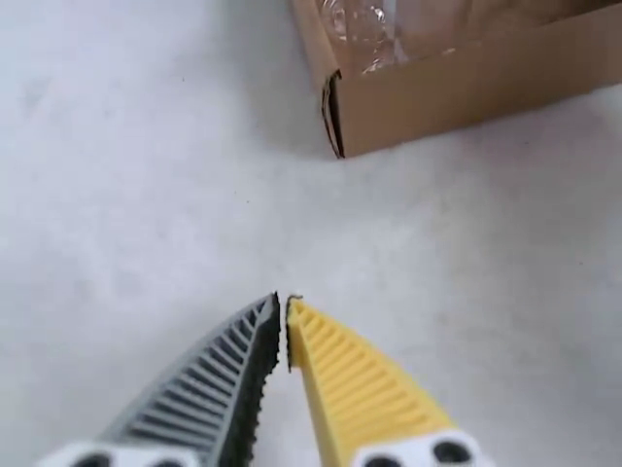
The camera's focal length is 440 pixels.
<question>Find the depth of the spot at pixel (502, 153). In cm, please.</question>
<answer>The spot at pixel (502, 153) has a depth from the camera of 18.0cm.</answer>
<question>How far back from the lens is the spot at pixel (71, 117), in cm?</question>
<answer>The distance from the camera to the spot at pixel (71, 117) is 21.9cm.</answer>
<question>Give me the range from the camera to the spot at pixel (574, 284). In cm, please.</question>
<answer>In camera coordinates, the spot at pixel (574, 284) has a depth of 15.6cm.</answer>
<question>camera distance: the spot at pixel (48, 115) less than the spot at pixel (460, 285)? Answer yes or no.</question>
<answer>No.</answer>
